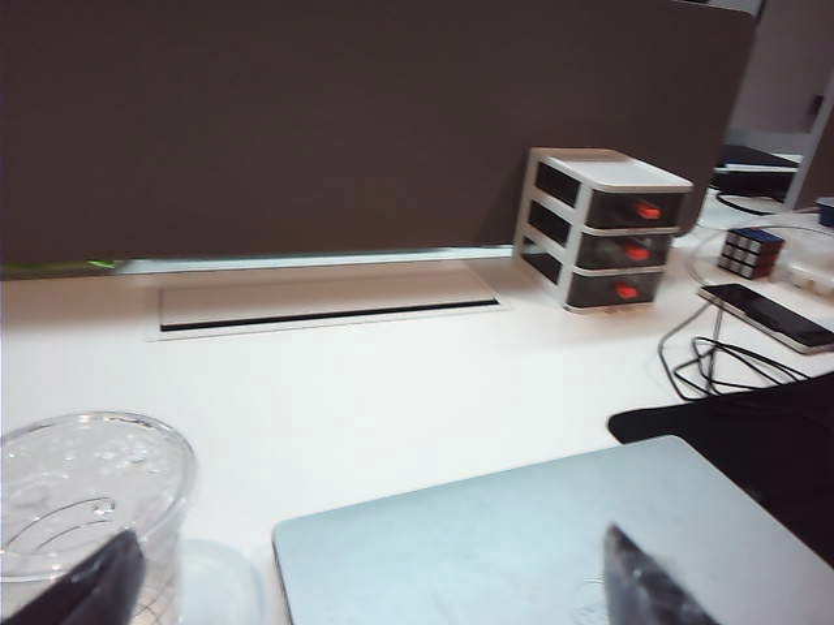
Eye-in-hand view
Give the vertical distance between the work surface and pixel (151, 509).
Its height is 12.3 centimeters.
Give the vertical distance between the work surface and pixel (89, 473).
Its height is 12.4 centimeters.
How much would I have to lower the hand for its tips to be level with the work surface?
I'd estimate 22.7 centimeters.
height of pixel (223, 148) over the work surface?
It's 14.6 centimeters up.
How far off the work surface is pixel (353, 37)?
Its height is 26.5 centimeters.
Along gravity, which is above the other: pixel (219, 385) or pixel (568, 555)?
It's pixel (568, 555).
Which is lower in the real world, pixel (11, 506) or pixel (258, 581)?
Pixel (258, 581) is lower.
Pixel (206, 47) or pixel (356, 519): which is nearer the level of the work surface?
Pixel (356, 519) is lower.
